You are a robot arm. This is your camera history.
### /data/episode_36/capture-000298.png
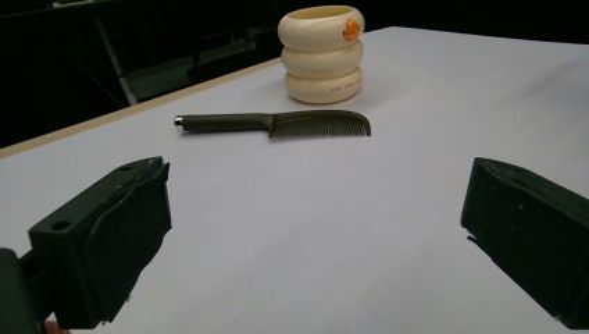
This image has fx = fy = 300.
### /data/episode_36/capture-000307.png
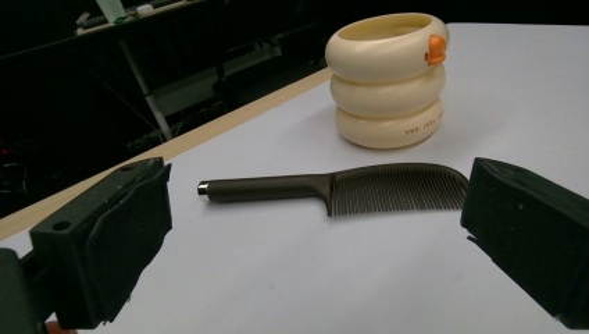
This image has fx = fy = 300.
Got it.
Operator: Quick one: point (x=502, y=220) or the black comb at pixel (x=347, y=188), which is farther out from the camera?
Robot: The black comb at pixel (x=347, y=188) is farther.
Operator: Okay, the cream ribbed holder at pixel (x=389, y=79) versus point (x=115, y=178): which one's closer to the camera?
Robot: The closer one is point (x=115, y=178).
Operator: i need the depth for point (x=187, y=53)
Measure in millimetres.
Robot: Roughly 1711 millimeters from the viewpoint.
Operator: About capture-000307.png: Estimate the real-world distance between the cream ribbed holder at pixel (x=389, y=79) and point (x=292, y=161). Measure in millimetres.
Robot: Estimated: 116 millimeters.
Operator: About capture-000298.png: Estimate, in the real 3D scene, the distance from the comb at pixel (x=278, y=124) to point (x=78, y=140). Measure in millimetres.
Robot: I'd say 250 millimeters.
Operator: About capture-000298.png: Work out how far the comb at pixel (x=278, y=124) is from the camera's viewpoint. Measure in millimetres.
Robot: It's about 328 millimeters away.
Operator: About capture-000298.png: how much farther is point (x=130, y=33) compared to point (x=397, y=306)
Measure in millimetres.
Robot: Approximately 1449 millimeters.
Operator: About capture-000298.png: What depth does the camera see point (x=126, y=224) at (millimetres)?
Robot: 72 millimeters from the camera.
